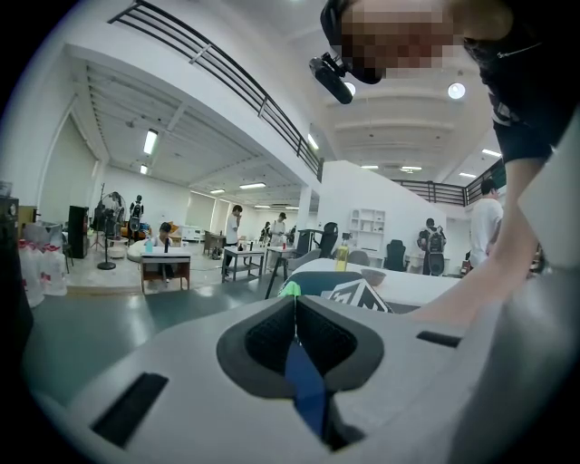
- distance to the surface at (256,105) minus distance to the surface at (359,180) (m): -1.9
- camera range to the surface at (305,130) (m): 3.9
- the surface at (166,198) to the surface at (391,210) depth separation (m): 0.9
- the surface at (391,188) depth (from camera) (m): 3.4
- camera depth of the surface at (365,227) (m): 3.6
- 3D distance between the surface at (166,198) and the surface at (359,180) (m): 7.2
